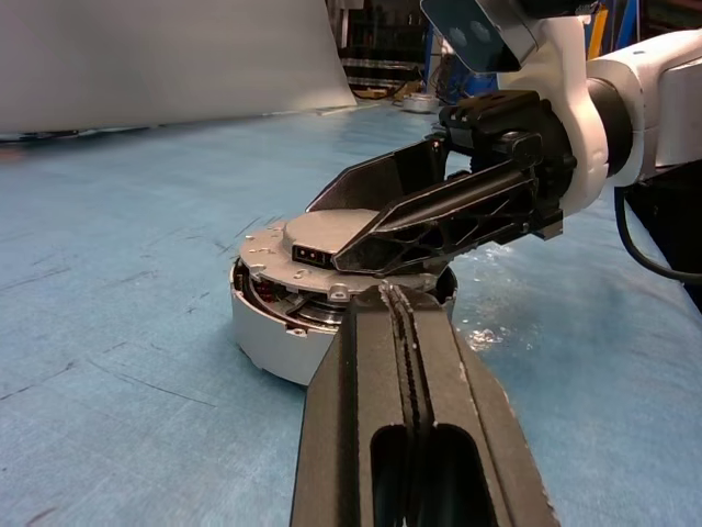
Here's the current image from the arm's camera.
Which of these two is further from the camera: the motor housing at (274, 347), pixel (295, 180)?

pixel (295, 180)

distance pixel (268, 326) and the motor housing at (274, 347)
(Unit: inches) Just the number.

0.3

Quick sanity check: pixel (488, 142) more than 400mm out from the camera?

No

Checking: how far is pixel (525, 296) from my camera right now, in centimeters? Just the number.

24.4

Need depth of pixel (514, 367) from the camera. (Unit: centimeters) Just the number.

18.5

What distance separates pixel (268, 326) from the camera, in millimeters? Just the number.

154

